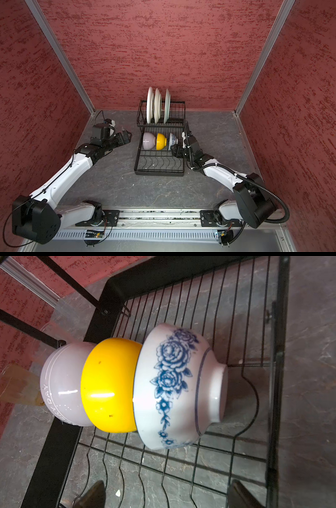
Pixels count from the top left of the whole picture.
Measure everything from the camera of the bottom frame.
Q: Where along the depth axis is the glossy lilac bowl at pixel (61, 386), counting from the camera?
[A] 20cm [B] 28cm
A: [A]
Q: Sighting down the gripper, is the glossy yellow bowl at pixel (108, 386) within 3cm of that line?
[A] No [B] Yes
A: [A]
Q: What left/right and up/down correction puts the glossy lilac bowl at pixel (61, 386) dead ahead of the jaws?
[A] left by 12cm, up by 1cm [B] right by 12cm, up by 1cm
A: [A]
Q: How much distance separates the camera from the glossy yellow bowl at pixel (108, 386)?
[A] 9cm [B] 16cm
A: [B]
